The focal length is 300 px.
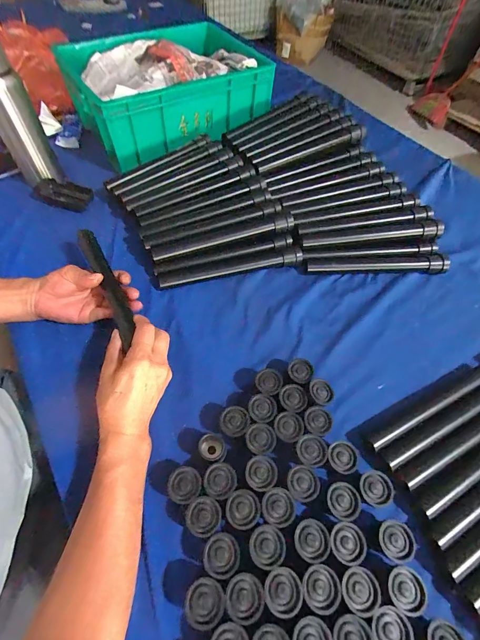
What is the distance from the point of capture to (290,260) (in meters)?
0.53

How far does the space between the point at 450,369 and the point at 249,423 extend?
0.31m

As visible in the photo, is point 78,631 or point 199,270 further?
point 199,270

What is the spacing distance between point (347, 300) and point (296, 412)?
0.742ft

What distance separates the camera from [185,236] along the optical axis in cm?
50.9

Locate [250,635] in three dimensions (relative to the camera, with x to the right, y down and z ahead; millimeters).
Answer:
(9, 277, 267)

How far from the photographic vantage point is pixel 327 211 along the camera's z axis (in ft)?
1.82

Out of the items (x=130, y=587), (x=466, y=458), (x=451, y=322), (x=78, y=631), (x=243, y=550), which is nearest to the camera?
(x=78, y=631)

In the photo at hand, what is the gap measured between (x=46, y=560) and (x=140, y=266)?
16.65 inches

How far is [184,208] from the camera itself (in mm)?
543

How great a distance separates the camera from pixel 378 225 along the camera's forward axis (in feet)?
1.76

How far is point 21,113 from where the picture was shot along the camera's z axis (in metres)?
0.51

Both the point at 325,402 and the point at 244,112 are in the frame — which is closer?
the point at 325,402

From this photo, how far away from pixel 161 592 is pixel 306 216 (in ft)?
1.84

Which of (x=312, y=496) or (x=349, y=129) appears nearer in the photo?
(x=312, y=496)

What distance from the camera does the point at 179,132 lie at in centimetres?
63.5

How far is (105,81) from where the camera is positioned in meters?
0.68

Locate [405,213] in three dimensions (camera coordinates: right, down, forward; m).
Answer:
(0.296, -0.190, 0.545)

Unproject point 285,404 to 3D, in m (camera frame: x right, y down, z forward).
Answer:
(0.057, 0.106, 0.381)

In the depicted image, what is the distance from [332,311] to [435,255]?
215mm

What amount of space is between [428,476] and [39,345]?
1.745ft

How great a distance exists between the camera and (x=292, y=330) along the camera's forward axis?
474mm

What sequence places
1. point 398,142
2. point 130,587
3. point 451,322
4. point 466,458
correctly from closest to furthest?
1. point 130,587
2. point 466,458
3. point 451,322
4. point 398,142
